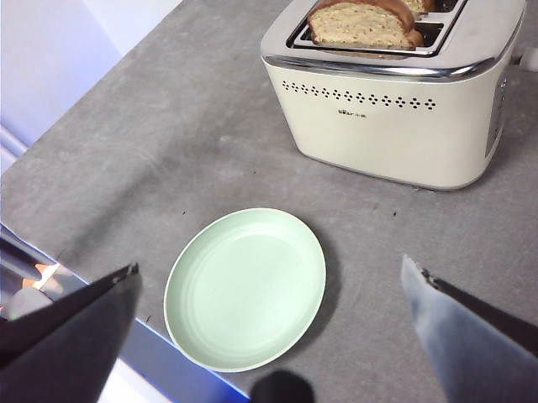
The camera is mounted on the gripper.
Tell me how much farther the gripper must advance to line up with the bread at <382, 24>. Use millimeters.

about 260 millimeters

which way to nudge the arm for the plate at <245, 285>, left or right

left

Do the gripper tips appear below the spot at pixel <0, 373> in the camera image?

nope

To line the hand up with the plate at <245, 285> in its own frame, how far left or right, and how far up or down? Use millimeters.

left by 35 millimeters, down by 187 millimeters

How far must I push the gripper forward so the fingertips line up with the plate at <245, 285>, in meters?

about 0.270 meters

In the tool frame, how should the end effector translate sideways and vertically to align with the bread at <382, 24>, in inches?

right by 3.8 inches, up by 3.8 inches

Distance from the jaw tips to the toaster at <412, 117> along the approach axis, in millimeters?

about 253 millimeters

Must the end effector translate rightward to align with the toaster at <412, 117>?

yep

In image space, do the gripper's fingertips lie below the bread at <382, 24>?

yep

